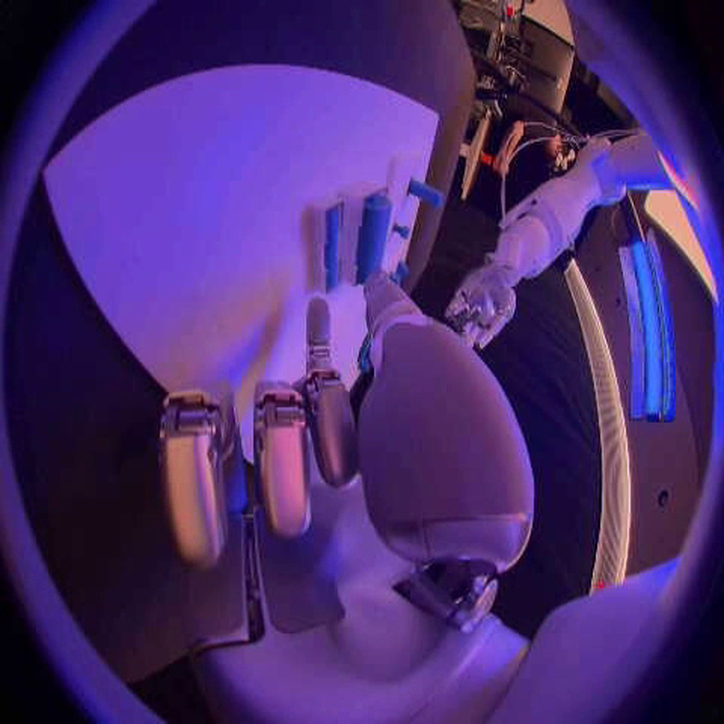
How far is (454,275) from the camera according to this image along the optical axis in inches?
50.44

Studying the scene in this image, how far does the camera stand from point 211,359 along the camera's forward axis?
96 mm

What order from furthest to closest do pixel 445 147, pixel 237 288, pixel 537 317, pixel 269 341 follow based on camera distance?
pixel 537 317 → pixel 445 147 → pixel 269 341 → pixel 237 288

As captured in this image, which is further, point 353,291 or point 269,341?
point 353,291

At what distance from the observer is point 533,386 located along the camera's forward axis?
96.8 cm

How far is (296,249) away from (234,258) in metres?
0.045

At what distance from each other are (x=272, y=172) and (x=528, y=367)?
149.1 cm

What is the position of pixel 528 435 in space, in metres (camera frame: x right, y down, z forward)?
(0.935, 0.318, 0.839)

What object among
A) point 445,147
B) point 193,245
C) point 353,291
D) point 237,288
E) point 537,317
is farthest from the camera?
point 537,317

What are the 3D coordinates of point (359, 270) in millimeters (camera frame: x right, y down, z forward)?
(3, -64, 170)

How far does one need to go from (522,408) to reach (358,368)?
1.070m

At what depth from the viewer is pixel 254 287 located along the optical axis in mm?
104

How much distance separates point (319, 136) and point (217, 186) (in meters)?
0.066

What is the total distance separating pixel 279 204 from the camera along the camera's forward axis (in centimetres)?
9.3

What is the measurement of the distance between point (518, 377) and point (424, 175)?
1.164 meters

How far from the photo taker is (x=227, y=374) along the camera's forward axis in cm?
11.0

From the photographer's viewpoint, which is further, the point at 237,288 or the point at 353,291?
the point at 353,291

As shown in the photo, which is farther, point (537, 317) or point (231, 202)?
point (537, 317)

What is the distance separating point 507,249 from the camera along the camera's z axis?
0.937 ft

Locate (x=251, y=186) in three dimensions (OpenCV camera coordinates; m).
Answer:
(-0.050, -0.067, 0.074)

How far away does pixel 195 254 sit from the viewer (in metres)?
0.066

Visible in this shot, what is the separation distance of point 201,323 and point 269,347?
5.8 centimetres

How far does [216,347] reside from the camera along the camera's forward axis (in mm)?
96
